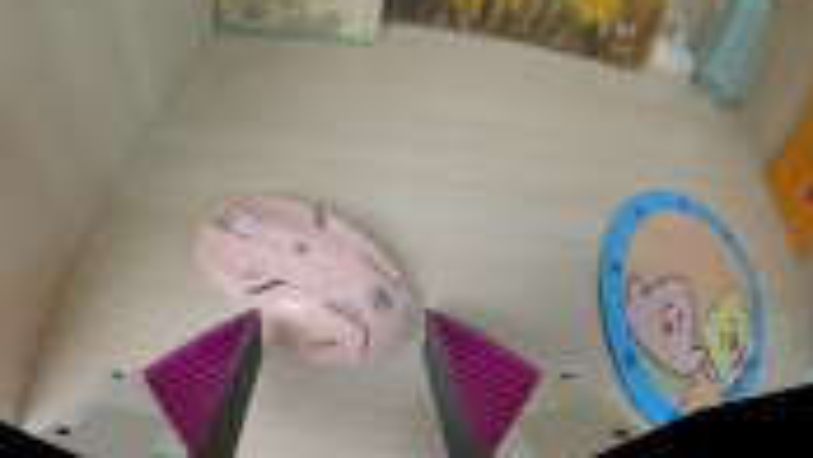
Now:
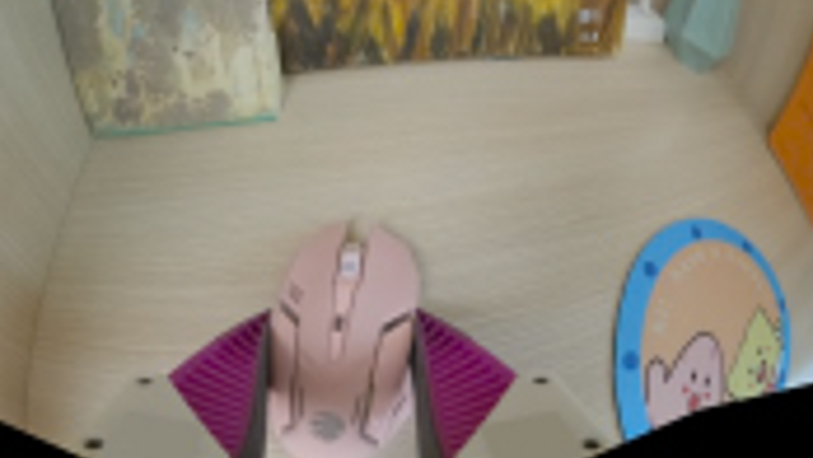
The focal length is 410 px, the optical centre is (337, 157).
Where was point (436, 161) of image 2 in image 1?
[488, 97]
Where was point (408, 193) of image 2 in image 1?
[463, 110]
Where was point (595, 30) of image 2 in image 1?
[629, 44]
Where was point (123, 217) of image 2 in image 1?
[239, 82]
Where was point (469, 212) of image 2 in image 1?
[506, 132]
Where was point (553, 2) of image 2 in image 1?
[598, 13]
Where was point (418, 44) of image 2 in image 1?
[488, 19]
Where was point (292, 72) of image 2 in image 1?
[389, 17]
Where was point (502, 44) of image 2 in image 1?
[552, 36]
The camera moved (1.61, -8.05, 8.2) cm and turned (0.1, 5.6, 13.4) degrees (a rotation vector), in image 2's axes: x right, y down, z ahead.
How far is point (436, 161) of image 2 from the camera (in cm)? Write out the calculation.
Match in image 1: (488, 97)
Lens distortion: too large to triangulate
Estimated depth ≈ 26.9 cm
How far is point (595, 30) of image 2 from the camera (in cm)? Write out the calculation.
Match in image 1: (629, 44)
Lens distortion: too large to triangulate
Estimated depth ≈ 32.2 cm
